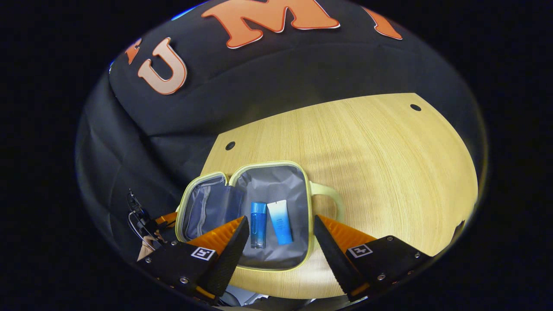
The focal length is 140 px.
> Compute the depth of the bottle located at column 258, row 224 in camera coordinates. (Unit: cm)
29.9 cm
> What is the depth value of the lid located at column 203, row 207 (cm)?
38.7 cm
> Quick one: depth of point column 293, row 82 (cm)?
43.3 cm
